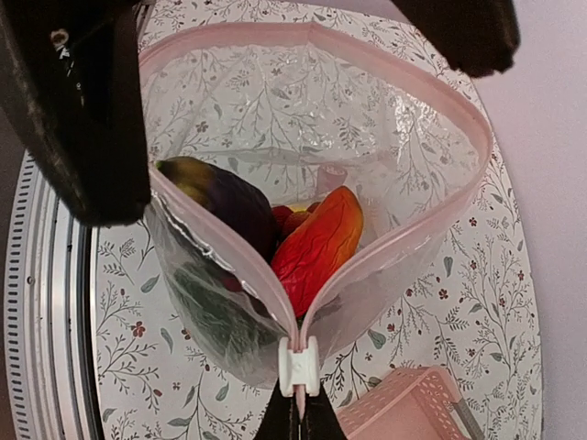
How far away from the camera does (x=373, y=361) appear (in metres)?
0.365

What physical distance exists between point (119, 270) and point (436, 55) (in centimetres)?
74.1

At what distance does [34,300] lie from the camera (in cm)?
29.9

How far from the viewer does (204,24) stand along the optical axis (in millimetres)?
498

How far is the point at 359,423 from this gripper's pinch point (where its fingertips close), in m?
0.254

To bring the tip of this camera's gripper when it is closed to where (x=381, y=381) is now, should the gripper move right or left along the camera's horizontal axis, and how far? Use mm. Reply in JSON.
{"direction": "right", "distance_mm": 110}

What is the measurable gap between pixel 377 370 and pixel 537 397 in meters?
0.366

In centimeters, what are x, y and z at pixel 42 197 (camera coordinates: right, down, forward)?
(-35.7, -2.9, 34.2)

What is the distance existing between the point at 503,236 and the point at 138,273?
575mm

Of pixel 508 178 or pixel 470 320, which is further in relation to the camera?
pixel 508 178

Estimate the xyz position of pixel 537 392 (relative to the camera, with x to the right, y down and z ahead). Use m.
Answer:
(0.446, 0.321, 0.389)

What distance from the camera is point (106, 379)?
11.61 inches

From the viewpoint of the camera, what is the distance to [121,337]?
1.036ft

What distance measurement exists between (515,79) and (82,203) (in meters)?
0.702

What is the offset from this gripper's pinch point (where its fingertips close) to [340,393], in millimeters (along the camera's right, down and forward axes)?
(56, 166, 251)

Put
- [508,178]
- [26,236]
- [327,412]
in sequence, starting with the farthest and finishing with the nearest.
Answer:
[508,178]
[26,236]
[327,412]

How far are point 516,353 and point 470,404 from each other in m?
0.131

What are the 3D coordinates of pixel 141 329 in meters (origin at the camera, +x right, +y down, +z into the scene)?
(-0.182, 0.133, 0.325)

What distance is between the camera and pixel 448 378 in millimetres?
292

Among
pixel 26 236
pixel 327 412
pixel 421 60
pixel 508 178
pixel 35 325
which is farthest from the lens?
pixel 421 60

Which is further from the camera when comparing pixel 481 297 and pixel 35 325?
pixel 481 297

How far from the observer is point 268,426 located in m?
0.061

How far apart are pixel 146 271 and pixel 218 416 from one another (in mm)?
195

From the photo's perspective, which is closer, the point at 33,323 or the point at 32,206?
the point at 33,323

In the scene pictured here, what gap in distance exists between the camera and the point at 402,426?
0.339 metres

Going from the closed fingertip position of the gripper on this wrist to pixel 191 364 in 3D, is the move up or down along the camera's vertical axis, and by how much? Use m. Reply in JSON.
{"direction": "down", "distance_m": 0.119}

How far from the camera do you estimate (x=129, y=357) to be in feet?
1.018
